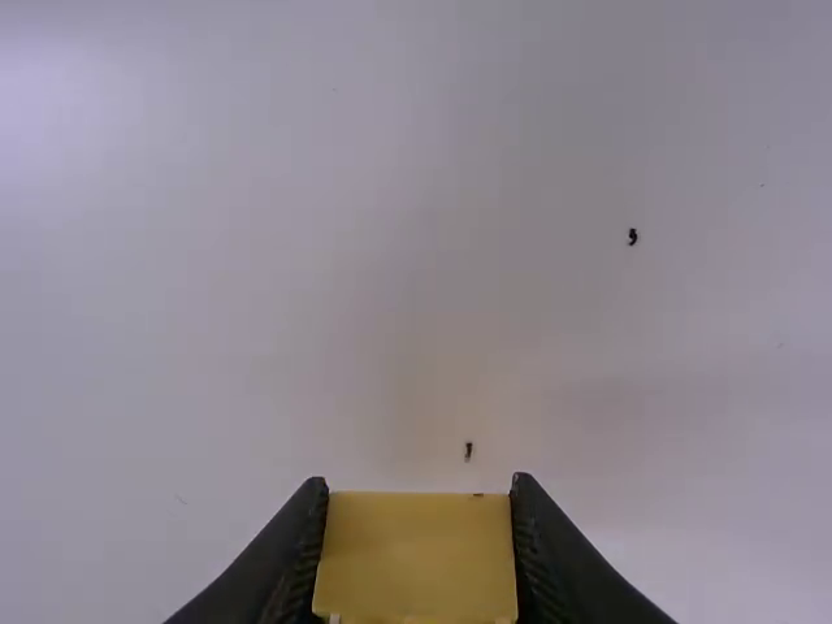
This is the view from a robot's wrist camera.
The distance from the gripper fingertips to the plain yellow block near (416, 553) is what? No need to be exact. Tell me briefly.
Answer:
Estimated at 15 millimetres.
